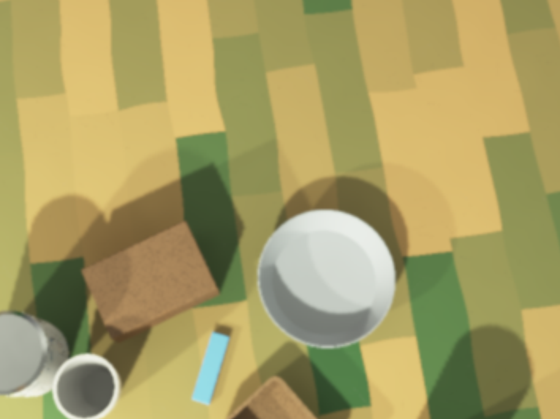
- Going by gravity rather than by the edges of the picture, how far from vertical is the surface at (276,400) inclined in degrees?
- 90 deg
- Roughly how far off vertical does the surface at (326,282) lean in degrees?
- 90 deg
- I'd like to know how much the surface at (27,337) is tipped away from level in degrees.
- 0 deg
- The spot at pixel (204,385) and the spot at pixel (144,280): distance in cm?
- 12.2 centimetres
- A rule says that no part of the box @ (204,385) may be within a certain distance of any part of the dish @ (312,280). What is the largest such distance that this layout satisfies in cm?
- 5.0 centimetres
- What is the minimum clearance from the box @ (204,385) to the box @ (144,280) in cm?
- 3.1 centimetres
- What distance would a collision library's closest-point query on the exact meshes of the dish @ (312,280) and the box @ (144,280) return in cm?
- 3.9 centimetres
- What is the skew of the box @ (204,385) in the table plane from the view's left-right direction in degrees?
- 74 deg
